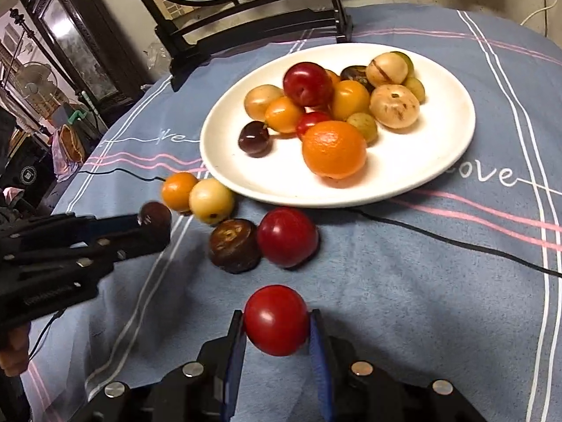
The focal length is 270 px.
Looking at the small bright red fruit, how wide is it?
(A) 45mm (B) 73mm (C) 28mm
C
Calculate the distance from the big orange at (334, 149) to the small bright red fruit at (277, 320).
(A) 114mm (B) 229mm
A
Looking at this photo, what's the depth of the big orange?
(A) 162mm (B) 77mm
A
